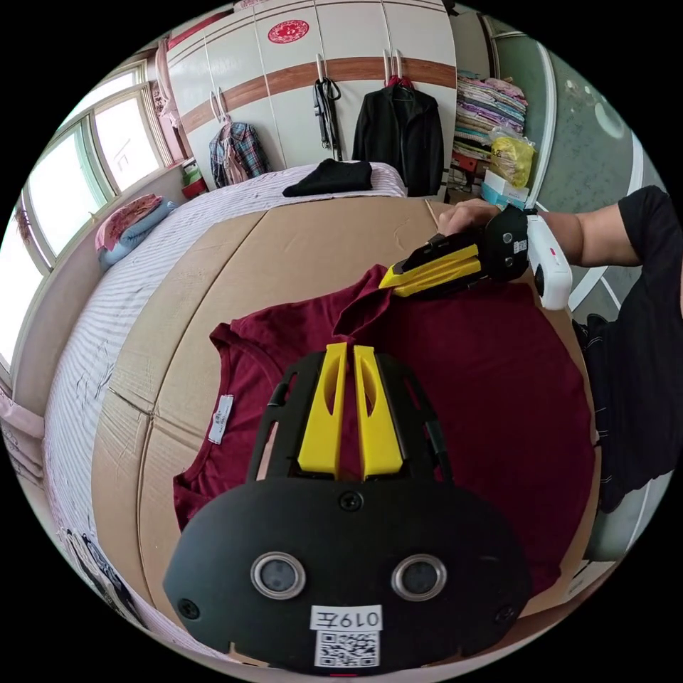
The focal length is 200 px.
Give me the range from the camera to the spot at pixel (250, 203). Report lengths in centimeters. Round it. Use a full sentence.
The camera is separated from the spot at pixel (250, 203) by 75 cm.
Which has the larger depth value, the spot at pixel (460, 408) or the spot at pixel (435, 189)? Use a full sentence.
As for the spot at pixel (460, 408) and the spot at pixel (435, 189), the farther away is the spot at pixel (435, 189).
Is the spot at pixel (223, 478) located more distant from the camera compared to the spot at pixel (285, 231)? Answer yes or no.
no
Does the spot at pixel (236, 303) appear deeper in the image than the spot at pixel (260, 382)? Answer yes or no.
yes
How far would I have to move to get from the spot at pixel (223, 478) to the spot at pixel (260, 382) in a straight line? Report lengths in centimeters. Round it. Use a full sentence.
The spot at pixel (223, 478) and the spot at pixel (260, 382) are 15 cm apart.
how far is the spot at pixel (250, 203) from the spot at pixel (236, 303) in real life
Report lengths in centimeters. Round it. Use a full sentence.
distance from the spot at pixel (236, 303) to the spot at pixel (250, 203) is roughly 74 cm
